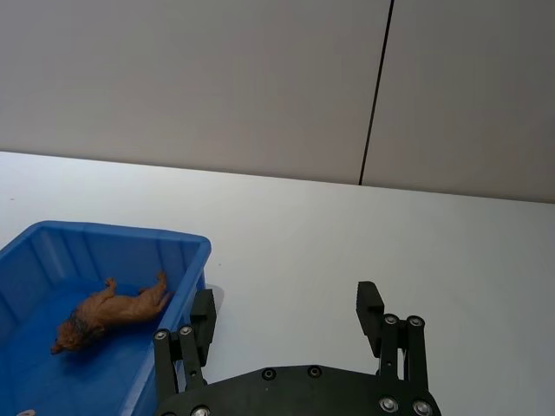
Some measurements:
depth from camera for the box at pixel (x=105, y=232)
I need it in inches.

The camera is 12.6 in from the box at pixel (x=105, y=232).

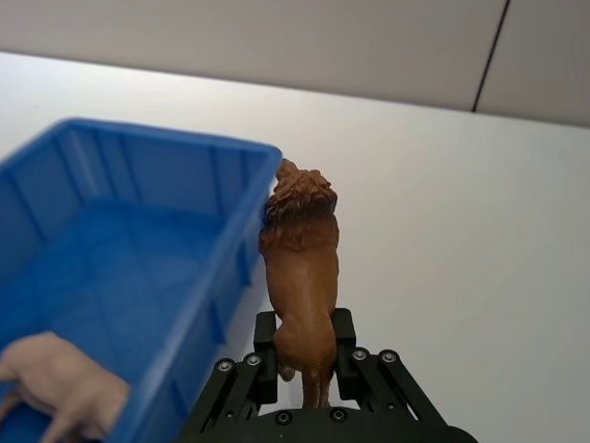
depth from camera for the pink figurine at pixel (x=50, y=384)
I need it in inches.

The camera is 7.5 in from the pink figurine at pixel (x=50, y=384).

